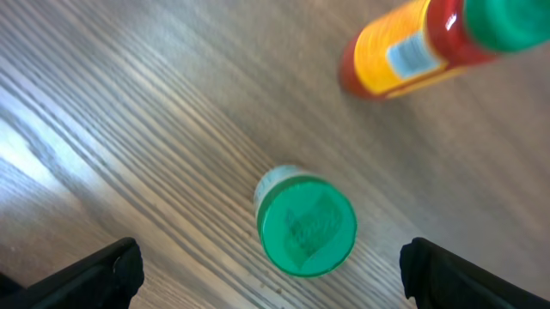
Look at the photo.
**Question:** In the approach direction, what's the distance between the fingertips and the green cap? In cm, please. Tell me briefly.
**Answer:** That'd be 5.1 cm.

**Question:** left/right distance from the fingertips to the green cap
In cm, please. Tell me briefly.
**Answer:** About 9.2 cm right.

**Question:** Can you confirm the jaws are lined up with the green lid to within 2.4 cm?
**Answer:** nope

